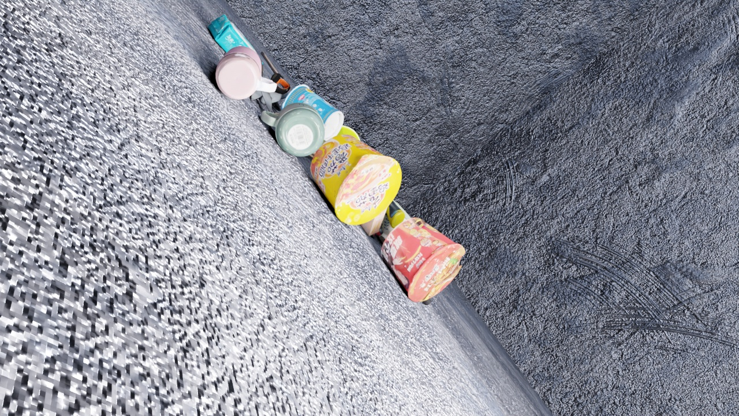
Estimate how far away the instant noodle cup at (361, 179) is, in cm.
92.5
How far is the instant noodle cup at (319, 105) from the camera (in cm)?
114.2
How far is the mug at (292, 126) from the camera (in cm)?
91.2
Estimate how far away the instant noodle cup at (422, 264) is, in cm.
100.5
